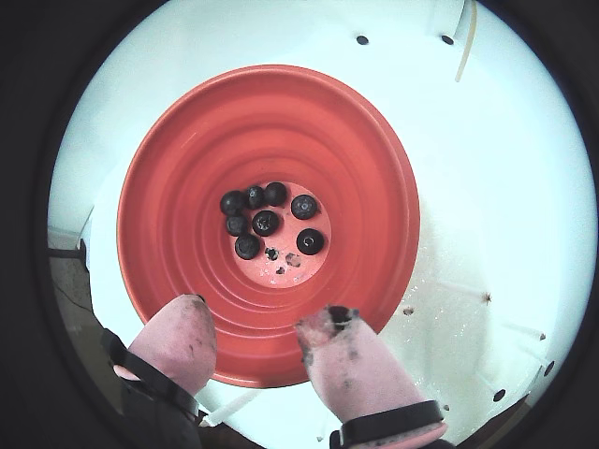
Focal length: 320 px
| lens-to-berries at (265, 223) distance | 0.21 meters. |
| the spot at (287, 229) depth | 0.21 meters. |
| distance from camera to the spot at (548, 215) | 0.17 meters. |
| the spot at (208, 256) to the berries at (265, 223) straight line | 0.04 meters. |
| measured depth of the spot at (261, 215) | 0.21 meters. |
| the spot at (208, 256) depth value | 0.20 meters. |
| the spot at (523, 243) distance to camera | 0.17 meters. |
